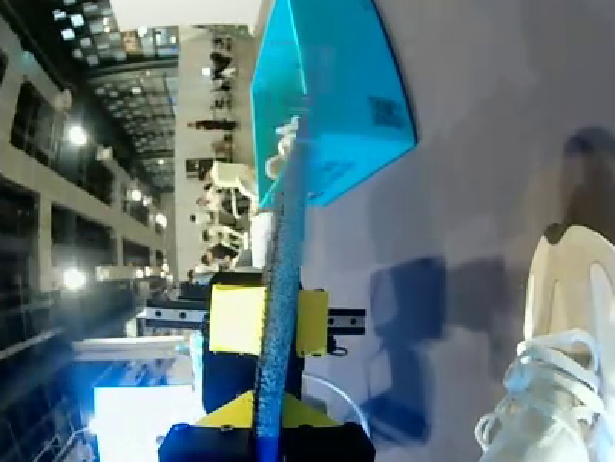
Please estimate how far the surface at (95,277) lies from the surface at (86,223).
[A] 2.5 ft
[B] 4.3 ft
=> [B] 4.3 ft
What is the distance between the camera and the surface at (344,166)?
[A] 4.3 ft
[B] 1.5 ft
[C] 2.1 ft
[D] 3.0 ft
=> [B] 1.5 ft
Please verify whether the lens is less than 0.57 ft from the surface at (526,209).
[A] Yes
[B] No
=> [B] No
